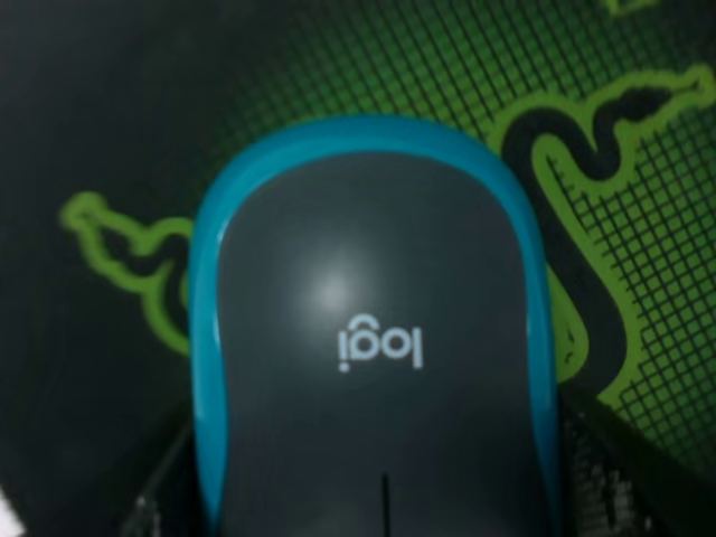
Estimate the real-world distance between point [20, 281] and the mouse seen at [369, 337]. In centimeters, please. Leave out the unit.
8.5

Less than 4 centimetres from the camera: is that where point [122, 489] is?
Nope

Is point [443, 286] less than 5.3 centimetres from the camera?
Nope

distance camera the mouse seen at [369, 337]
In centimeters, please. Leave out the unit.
9.6

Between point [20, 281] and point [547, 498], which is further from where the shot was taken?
point [20, 281]

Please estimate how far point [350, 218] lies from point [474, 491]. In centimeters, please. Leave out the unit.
4.3

